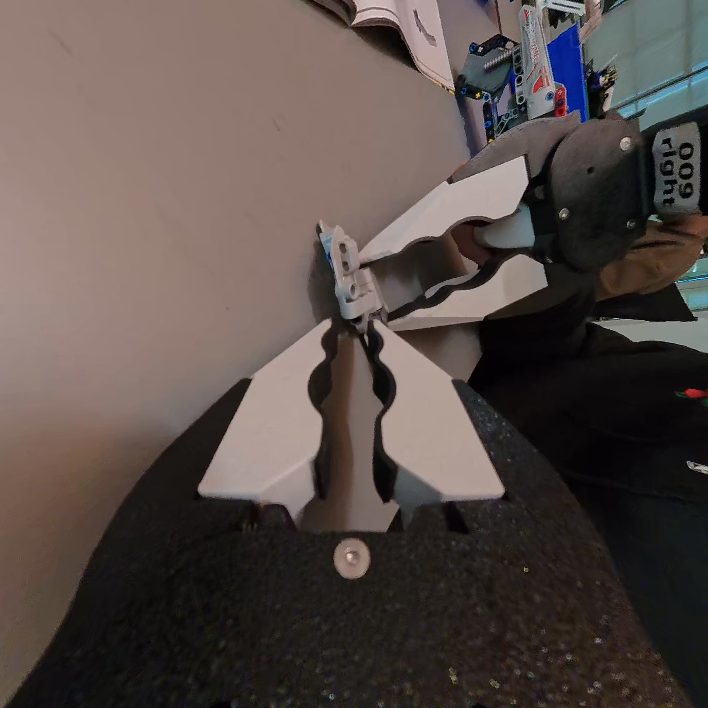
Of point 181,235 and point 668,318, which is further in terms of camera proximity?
point 668,318

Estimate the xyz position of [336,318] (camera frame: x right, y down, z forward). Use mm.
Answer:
(-9, -19, 162)

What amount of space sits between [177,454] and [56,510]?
40mm

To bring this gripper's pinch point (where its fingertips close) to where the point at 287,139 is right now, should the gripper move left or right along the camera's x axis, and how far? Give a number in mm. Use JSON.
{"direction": "left", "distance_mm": 33}

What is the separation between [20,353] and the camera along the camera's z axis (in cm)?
7.5

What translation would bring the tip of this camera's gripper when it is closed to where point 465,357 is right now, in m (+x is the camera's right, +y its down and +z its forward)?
(0.112, 0.018, 0.146)

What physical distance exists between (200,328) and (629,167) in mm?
223

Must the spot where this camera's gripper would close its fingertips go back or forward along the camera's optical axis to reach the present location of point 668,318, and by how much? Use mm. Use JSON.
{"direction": "forward", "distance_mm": 857}

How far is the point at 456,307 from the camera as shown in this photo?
0.556 ft

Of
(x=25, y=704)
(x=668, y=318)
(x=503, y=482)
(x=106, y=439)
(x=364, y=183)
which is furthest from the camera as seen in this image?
(x=668, y=318)

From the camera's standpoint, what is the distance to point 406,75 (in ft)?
0.794

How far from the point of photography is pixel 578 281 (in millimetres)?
175

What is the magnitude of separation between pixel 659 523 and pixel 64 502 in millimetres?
295

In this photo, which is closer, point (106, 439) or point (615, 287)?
point (106, 439)

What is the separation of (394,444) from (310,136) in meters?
0.163

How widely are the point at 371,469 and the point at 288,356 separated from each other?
0.103m

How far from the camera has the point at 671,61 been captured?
13.999ft

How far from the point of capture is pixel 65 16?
85mm

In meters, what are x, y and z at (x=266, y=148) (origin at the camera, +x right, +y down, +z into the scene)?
(-0.040, -0.093, 0.135)

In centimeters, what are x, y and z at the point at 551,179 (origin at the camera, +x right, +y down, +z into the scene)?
(10.1, -8.9, 15.3)

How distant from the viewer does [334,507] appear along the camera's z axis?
152 mm

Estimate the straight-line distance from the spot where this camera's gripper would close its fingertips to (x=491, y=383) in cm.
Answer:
23.4

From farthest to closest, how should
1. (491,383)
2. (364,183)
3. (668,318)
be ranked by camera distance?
(668,318)
(491,383)
(364,183)

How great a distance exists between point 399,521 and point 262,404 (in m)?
0.162

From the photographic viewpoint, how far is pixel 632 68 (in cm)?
447.5

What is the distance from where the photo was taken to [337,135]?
0.568 ft

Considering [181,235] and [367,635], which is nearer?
[367,635]
